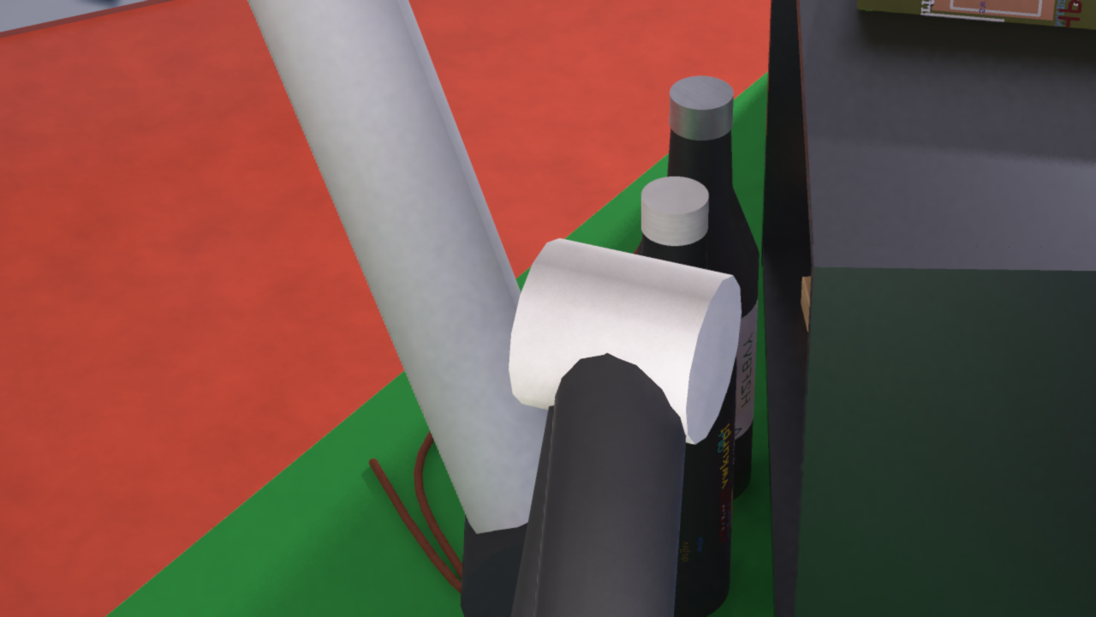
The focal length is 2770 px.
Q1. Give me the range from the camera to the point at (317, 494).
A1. 1.43 m

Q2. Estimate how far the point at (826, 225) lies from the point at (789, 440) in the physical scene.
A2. 0.41 m

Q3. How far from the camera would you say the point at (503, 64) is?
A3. 3.24 m

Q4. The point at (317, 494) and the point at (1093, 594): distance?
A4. 0.47 m

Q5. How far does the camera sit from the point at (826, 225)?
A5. 1.04 m

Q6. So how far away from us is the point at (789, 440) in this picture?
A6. 1.44 m

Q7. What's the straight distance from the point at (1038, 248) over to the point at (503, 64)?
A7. 2.25 m

